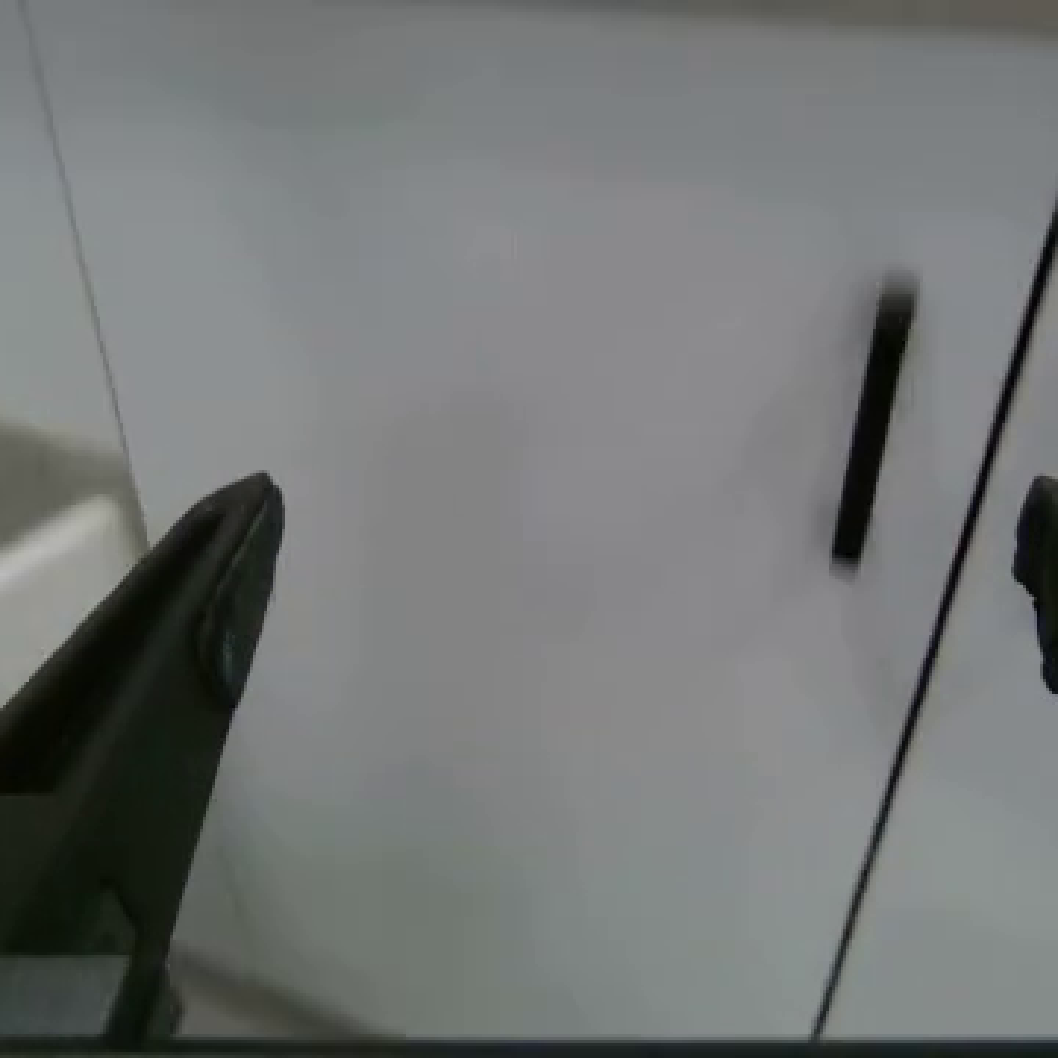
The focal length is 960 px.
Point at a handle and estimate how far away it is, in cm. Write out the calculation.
Pixel: (897, 292)
Edges: (841, 566), (902, 281)
Size in the image = √((902 - 841)² + (566 - 281)²) = 291 px
Physical size ≈ 10.1 cm
Distance = focal length · physical size / size in the image = 960 · 10.1 / 291 = 33.3 cm
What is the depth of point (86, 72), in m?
0.380
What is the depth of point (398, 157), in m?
0.351
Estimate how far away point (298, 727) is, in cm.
54.1
